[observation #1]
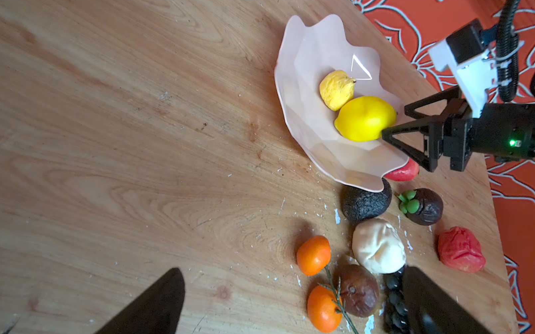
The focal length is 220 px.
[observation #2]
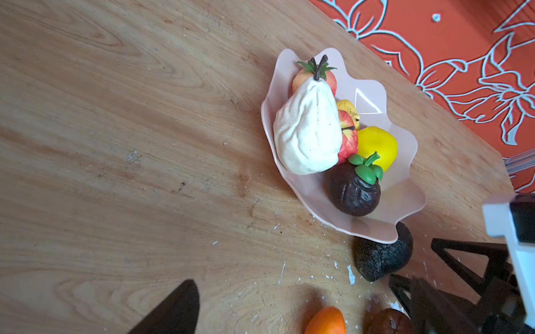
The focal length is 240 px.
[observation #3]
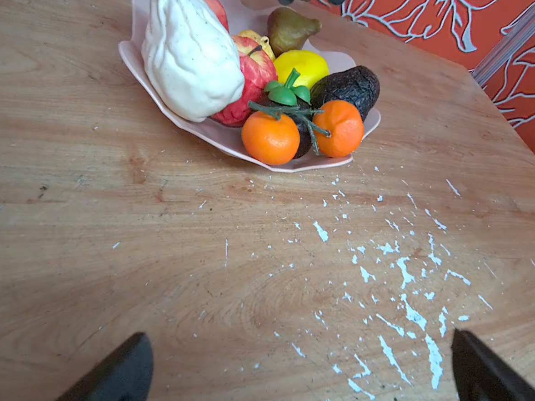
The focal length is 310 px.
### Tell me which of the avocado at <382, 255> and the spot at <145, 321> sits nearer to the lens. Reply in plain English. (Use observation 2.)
The avocado at <382, 255> and the spot at <145, 321> differ in depth, and the closer of them is the spot at <145, 321>.

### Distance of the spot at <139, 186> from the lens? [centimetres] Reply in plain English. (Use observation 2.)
The camera is separated from the spot at <139, 186> by 23.2 centimeters.

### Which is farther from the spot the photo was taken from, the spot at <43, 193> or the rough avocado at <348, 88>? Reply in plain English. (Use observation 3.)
Measured from the camera, the farther of the spot at <43, 193> and the rough avocado at <348, 88> is the rough avocado at <348, 88>.

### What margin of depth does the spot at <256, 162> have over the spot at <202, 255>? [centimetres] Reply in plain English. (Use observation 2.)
The range offset of the spot at <256, 162> beyond the spot at <202, 255> is 5.9 centimeters.

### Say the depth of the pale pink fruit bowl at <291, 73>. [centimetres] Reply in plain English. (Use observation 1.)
The pale pink fruit bowl at <291, 73> appears at a camera distance of 30.7 centimeters.

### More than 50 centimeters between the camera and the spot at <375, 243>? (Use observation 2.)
No

